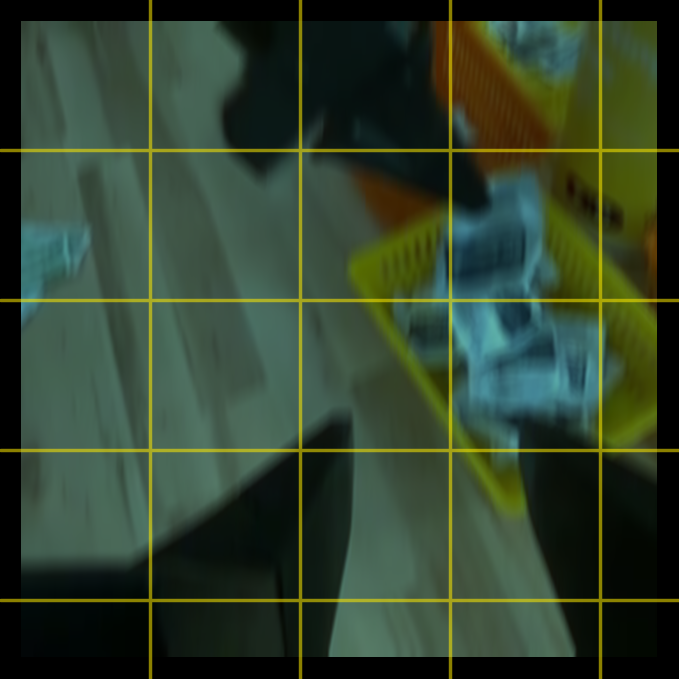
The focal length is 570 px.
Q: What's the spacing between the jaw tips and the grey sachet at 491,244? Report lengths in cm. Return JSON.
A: {"estimate_cm": 15.1}
